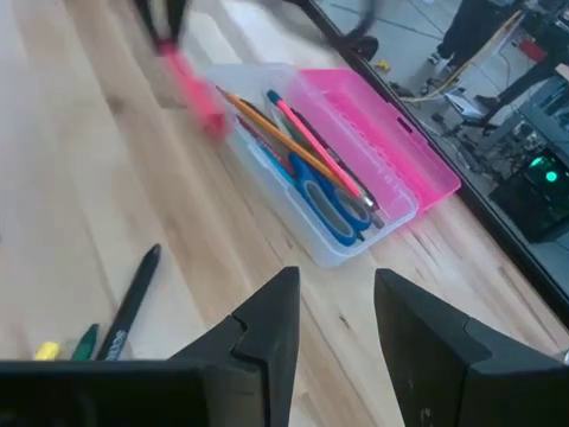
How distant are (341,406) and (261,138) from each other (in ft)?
0.781

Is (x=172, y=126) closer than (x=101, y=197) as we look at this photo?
No

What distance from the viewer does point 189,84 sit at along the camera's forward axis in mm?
331

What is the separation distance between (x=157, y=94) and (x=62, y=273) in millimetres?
196

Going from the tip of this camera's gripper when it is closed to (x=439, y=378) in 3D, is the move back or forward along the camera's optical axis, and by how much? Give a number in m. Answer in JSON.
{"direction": "back", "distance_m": 0.042}

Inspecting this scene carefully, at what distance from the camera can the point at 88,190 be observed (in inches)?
10.26

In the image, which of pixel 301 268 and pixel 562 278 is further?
pixel 562 278

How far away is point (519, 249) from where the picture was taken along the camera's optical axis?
0.468m

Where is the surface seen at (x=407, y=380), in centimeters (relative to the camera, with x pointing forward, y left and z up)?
(8.0, -2.6, -3.5)

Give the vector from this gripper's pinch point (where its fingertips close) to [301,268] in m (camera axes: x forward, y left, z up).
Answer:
(0.195, 0.002, -0.024)

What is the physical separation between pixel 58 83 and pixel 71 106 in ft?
0.086

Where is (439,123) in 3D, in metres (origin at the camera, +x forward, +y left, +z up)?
(3.169, -1.300, 0.751)

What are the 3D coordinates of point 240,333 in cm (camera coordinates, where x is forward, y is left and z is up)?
(6.7, 0.8, -2.1)

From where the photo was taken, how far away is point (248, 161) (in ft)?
1.061

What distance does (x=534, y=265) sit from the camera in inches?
18.04

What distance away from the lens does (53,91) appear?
11.86 inches

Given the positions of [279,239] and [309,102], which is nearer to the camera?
[279,239]

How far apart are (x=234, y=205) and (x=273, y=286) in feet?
0.745

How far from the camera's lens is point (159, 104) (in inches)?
13.67

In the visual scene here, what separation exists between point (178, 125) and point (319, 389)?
0.243 metres

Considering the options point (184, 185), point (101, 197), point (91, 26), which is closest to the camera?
point (101, 197)

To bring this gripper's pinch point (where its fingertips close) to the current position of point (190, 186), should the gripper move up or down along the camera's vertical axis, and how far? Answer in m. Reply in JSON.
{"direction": "up", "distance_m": 0.040}

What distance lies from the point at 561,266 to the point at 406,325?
312.1cm

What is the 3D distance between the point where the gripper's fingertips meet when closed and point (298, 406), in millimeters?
159

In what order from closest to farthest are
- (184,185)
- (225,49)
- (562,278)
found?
(184,185), (225,49), (562,278)

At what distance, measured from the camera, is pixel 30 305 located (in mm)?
203

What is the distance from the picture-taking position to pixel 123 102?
0.329 m
